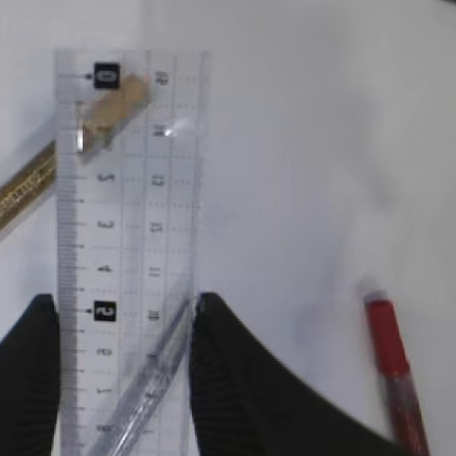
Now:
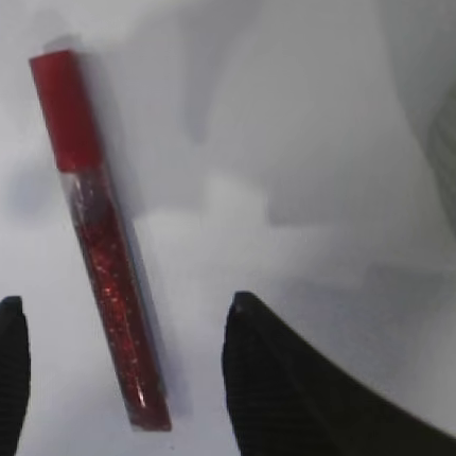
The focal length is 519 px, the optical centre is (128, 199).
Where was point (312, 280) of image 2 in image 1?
out of view
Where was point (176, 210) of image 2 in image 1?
[450, 384]
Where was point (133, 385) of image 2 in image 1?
out of view
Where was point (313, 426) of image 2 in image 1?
on the gripper
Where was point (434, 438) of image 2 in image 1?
on the gripper
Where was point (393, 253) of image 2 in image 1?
out of view
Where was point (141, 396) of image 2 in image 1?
out of view
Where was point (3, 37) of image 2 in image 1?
[345, 286]
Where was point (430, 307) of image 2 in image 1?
out of view
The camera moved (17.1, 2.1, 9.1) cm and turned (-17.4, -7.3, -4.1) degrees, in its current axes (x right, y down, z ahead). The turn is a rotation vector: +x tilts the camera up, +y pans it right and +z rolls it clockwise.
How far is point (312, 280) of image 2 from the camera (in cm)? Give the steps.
Match in image 1: out of view, so can't triangulate
Depth by eye ≈ 16.5 cm
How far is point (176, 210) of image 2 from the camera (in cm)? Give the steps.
Match in image 1: (450, 384)
Lens distortion: small
With the camera's turn undone = (450, 384) rotated by (17.4, 7.3, 4.1) degrees = (514, 252)
Disparity in x = 514 - 176 = 338 px
Pixels from centre = 514 - 128 = 386 px
Depth = (focal length × move right - pixels from centre × move ahead) / disparity = (519 × 17.1 - 386 × 9.1) / 338 = (8874.9 - 3512.6) / 338 = 5362.3 / 338 = 15.9 cm
